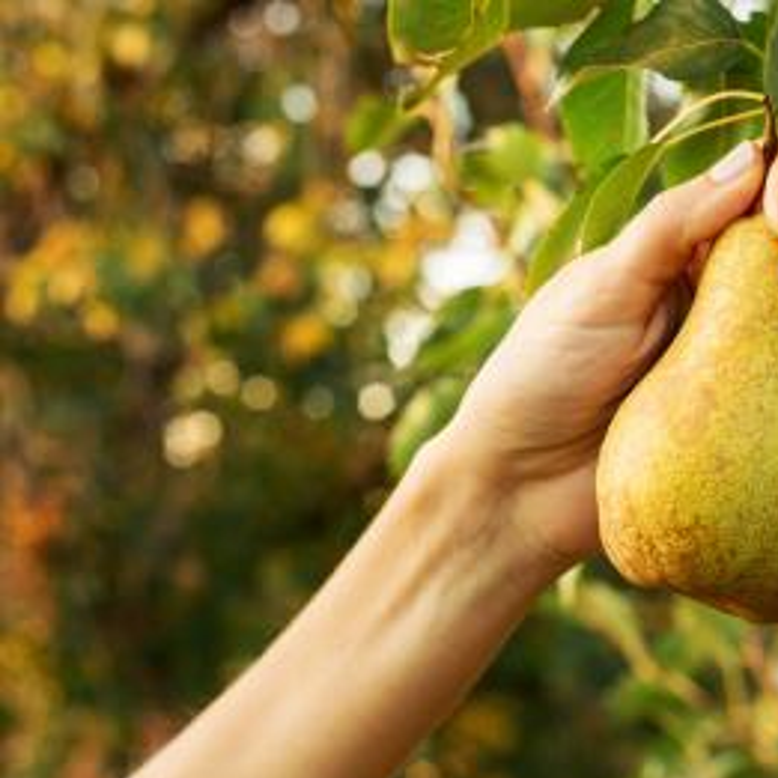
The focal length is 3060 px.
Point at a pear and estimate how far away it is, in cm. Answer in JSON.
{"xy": [740, 451], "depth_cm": 86.7}
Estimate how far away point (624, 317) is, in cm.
101.8
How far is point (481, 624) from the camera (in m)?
1.13
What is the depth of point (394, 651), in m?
1.12
